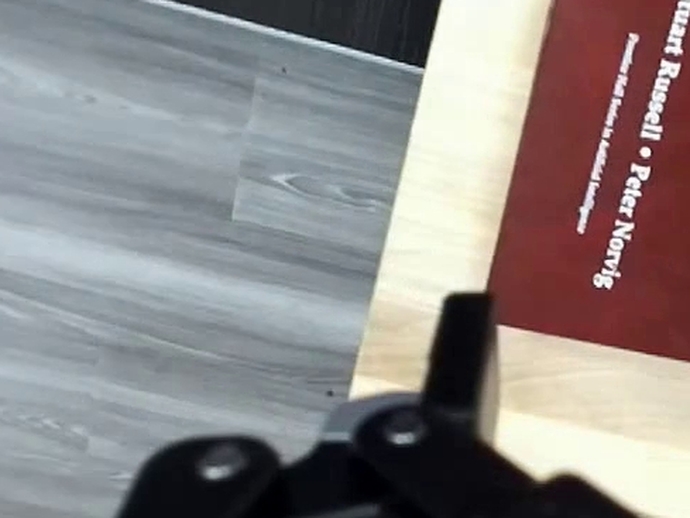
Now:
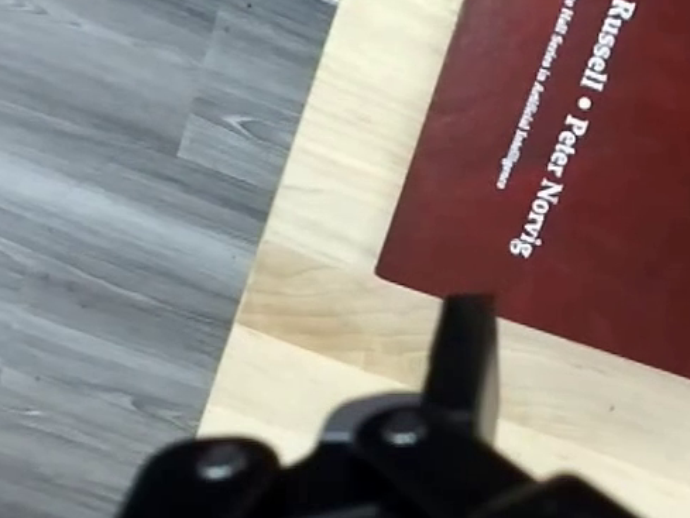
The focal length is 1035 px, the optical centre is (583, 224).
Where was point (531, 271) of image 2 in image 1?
[614, 300]
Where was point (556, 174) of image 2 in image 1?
[627, 215]
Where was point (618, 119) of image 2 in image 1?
[676, 162]
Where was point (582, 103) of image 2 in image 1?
[643, 152]
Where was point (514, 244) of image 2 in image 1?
[597, 279]
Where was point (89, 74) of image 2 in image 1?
[141, 151]
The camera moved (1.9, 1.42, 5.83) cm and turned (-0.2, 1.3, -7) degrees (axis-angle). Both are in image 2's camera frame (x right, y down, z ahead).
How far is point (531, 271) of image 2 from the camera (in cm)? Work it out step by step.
Same point in image 1: (614, 300)
Lens distortion: small
With the camera's turn undone = (614, 300) rotated by (0.2, -1.3, 7) degrees = (581, 298)
Parallax in x = 581 - 531 = 50 px
Pixels from centre = 581 - 583 = -2 px
Depth = (focal length · move right - pixels from centre · move ahead) / parallax = (1035 · 1.9 - (-2) · 5.83) / 50 = (1966.5 - (-11.66)) / 50 = 1978.16 / 50 = 39.6 cm
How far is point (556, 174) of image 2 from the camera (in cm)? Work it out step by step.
Same point in image 1: (627, 215)
Lens distortion: small
With the camera's turn undone = (627, 215) rotated by (0.2, -1.3, 7) degrees = (605, 215)
Parallax in x = 605 - 556 = 49 px
Pixels from centre = 605 - 583 = 22 px
Depth = (focal length · move right - pixels from centre · move ahead) / parallax = (1035 · 1.9 - 22 · 5.83) / 49 = (1966.5 - 128.26) / 49 = 1838.24 / 49 = 37.5 cm
